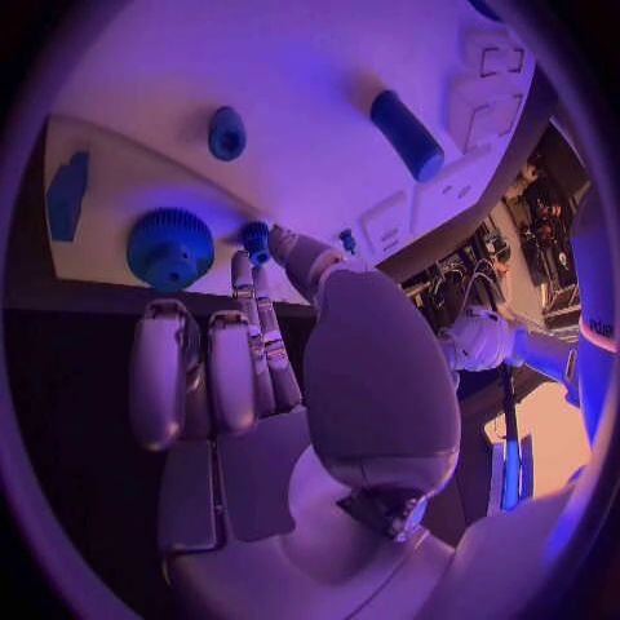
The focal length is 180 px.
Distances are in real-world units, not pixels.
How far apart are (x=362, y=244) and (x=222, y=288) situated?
0.582 feet

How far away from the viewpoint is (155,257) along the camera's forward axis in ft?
0.257

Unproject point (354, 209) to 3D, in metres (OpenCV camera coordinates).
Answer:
(0.045, -0.074, 0.147)

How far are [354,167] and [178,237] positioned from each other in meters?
0.116

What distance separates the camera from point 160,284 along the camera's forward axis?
0.094 meters

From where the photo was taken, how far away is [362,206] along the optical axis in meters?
0.145

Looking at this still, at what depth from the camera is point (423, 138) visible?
0.153 feet

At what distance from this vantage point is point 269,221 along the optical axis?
12.4cm

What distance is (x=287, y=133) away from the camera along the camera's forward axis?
64mm

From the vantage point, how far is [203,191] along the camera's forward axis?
79 millimetres

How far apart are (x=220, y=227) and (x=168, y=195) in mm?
42

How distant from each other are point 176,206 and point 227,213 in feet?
0.110

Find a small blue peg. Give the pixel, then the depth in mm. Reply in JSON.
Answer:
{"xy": [257, 238], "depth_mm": 122}

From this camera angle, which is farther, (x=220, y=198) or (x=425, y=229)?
(x=425, y=229)

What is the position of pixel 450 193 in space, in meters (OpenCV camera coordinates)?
(0.178, -0.115, 0.151)

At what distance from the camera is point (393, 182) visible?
126 millimetres

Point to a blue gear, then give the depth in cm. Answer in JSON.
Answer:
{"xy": [171, 249], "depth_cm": 8.2}

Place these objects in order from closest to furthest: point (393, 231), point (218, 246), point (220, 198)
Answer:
point (220, 198)
point (218, 246)
point (393, 231)

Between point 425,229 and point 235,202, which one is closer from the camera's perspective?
point 235,202
